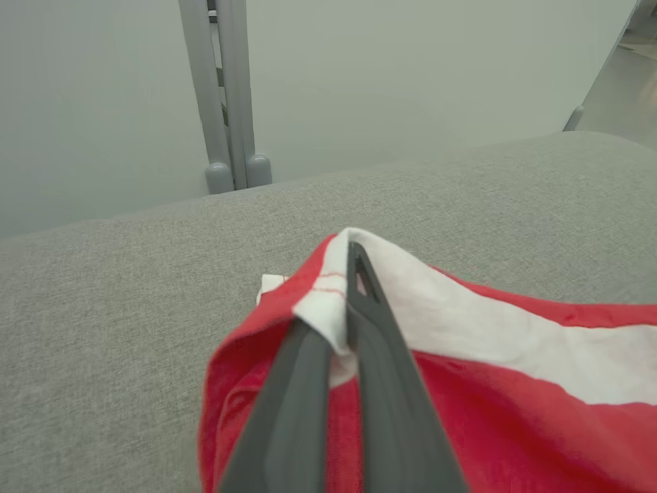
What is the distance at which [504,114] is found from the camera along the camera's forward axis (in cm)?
78.1

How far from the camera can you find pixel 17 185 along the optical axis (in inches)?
16.76

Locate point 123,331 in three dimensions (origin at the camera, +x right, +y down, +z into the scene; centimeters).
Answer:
(-10.3, 4.3, 16.7)

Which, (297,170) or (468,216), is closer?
(468,216)

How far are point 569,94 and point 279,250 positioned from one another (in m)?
1.010

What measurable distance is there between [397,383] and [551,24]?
35.39 inches

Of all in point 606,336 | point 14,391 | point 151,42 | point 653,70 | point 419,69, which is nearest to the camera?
point 14,391

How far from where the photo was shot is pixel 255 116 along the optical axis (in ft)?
1.688

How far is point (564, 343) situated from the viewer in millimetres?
158

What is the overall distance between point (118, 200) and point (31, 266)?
1.122 feet

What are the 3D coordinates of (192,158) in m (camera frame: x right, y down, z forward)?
(-0.210, -0.137, 0.512)

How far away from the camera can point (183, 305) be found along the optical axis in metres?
0.181

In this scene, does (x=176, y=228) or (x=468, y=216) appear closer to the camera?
(x=176, y=228)

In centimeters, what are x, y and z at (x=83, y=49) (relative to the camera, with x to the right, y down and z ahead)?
(-28.2, -22.7, 36.7)

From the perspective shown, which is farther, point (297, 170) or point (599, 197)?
point (297, 170)

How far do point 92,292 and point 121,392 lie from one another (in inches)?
2.71

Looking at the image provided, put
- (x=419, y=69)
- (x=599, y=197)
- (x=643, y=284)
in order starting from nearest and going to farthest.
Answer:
(x=643, y=284)
(x=599, y=197)
(x=419, y=69)

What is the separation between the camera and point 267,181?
591mm

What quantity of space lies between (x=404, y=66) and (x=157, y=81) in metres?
0.401

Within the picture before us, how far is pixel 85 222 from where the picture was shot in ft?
0.789

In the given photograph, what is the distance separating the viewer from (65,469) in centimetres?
12.4

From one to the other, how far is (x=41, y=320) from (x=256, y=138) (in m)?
0.430

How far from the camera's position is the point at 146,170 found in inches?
19.33
